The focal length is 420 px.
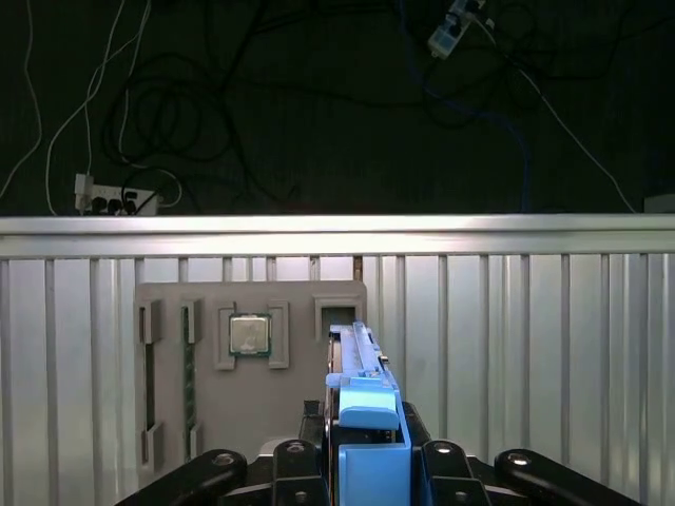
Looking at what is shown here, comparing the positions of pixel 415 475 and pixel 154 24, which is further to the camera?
pixel 154 24

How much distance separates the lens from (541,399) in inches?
15.64

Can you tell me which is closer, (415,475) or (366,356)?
(415,475)

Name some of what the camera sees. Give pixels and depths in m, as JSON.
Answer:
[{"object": "disk", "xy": [359, 369], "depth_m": 0.161}, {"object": "power strip", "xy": [107, 194], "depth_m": 1.184}, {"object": "tray", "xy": [296, 391], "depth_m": 0.377}, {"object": "square chip", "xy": [250, 335], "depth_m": 0.363}]

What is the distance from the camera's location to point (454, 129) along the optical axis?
121.7 cm

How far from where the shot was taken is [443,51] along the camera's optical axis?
1.20m

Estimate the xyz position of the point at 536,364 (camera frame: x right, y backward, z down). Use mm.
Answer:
(190, -397, 102)

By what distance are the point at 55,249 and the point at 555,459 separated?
1.668ft

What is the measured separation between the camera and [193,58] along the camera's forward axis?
1.19 m

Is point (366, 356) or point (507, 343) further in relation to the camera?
point (507, 343)

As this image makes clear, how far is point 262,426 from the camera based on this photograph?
1.239ft

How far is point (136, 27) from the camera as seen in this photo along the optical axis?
1.19 metres

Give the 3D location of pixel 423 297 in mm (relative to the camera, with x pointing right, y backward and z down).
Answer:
(80, -391, 37)

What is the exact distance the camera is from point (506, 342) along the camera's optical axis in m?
0.40

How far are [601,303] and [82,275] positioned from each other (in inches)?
19.20

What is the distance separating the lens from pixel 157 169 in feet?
3.93

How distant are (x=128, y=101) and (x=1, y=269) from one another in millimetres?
992

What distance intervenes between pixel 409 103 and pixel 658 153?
0.77 metres
